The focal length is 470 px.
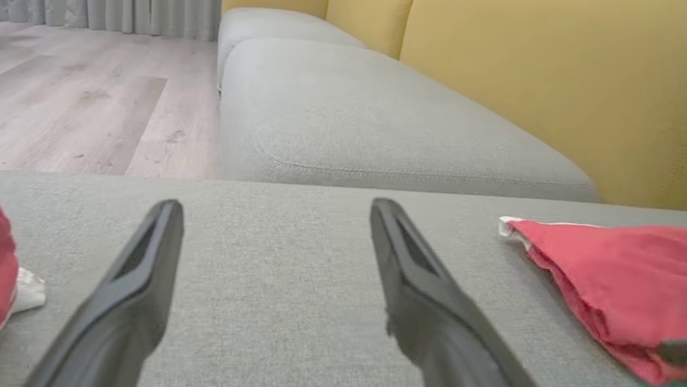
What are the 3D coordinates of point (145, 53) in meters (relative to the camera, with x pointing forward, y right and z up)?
(2.695, -1.197, 0.852)

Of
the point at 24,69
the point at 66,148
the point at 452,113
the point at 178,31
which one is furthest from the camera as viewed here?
the point at 178,31

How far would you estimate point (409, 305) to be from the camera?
0.084m

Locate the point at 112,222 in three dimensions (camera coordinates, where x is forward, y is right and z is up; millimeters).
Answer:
(344, -178, -23)

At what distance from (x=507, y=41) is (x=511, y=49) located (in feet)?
0.095

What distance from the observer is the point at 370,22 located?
195.6 cm

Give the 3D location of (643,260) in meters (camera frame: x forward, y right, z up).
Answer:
(0.331, 0.192, -0.043)

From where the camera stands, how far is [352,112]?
788 millimetres

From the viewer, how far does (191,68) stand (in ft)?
8.309

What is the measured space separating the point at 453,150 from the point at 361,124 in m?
0.143

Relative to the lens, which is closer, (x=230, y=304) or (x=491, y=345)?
(x=491, y=345)

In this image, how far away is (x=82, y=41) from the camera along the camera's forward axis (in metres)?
2.743

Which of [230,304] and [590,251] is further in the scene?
[590,251]

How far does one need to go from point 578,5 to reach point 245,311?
916 mm

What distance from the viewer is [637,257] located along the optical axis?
1.097 feet

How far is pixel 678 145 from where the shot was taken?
2.409 feet

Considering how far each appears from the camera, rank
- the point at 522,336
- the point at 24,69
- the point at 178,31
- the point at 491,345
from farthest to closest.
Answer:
the point at 178,31 > the point at 24,69 > the point at 522,336 > the point at 491,345

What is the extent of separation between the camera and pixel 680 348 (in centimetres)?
26.1

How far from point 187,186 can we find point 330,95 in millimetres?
494

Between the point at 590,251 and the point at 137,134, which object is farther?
the point at 137,134

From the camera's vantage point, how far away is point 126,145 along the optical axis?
1.423 meters

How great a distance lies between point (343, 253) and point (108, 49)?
284.0 centimetres

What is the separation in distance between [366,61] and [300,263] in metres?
1.052
